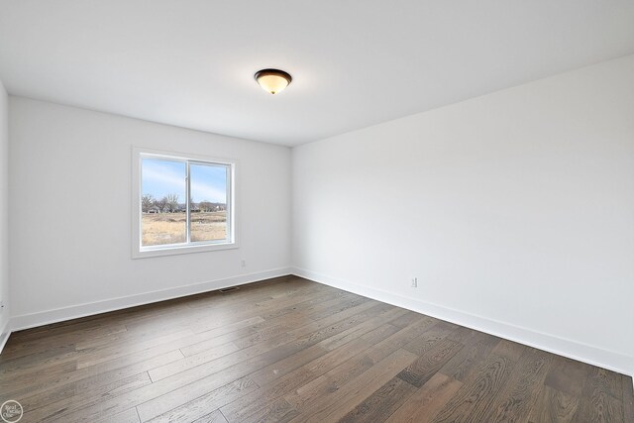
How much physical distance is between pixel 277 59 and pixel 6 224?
3.20m

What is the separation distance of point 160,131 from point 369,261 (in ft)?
11.4

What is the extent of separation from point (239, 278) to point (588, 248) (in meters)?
4.35

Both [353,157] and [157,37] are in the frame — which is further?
[353,157]

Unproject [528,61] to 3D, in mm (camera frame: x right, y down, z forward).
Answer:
(1727, -1222, 2285)

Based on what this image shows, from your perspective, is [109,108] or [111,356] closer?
[111,356]

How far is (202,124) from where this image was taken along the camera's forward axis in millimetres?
3914

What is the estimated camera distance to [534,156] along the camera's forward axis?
8.68 feet

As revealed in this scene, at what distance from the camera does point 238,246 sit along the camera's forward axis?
468 centimetres

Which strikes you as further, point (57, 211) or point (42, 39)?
point (57, 211)

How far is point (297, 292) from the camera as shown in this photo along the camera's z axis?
4.26m

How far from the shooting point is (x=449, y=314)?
3.24m

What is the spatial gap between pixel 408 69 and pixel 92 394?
3.46 meters

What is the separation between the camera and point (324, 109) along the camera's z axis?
11.1 ft

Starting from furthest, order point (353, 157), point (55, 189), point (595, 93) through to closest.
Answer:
point (353, 157) → point (55, 189) → point (595, 93)

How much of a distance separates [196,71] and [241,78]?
379 millimetres

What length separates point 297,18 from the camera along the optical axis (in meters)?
1.77

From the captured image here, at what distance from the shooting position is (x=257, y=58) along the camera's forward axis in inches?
88.4

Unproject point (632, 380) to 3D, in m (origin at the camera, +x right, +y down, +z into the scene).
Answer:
(2.39, 1.28, 2.12)

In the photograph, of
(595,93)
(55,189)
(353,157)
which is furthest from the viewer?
(353,157)

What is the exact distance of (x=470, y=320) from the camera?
307cm

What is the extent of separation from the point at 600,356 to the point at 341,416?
2.27 m

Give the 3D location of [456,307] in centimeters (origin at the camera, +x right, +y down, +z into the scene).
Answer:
(159, 110, 320)
